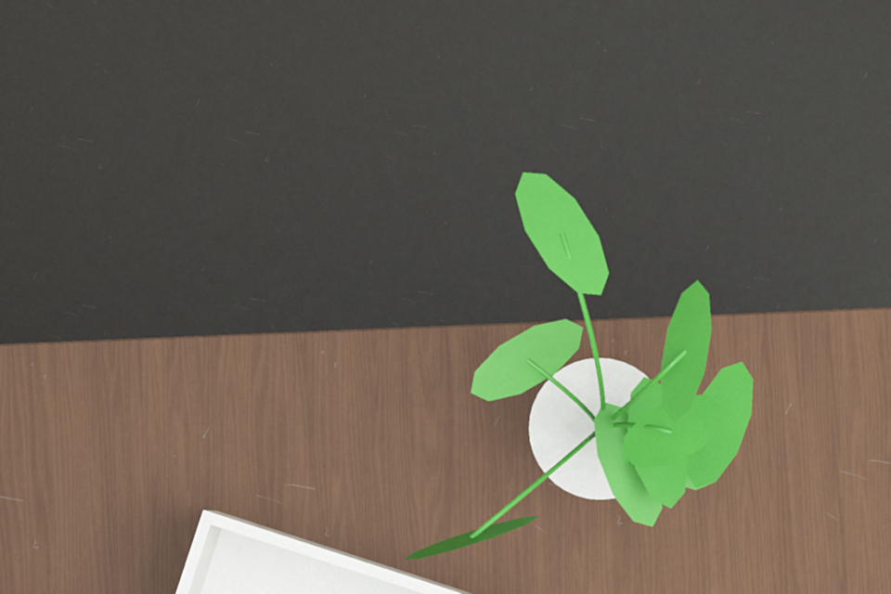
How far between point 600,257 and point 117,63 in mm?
1265

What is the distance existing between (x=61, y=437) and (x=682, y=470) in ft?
1.921

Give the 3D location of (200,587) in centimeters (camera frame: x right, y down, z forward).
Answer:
(-21.5, 25.6, 225.2)

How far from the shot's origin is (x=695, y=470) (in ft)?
6.767

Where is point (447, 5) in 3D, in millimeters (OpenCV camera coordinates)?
(3, -347, 3043)

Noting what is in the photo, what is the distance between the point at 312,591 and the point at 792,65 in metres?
1.076

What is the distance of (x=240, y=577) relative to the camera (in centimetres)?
226.6

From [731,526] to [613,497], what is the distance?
157 millimetres

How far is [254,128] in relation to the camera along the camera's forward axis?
9.943 feet

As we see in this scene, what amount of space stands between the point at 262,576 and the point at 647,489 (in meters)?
0.407

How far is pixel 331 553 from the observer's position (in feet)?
7.059

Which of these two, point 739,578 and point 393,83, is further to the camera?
point 393,83

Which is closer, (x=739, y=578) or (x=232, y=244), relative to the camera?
(x=739, y=578)

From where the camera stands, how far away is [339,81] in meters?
3.035

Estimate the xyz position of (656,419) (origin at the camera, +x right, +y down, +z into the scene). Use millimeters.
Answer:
(161, 93, 1960)

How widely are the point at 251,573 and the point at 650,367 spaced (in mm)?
398

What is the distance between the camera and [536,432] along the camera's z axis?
217.2 centimetres

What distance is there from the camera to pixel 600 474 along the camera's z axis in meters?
2.168

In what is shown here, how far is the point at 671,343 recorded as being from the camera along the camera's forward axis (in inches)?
75.71

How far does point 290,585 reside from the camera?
89.20 inches
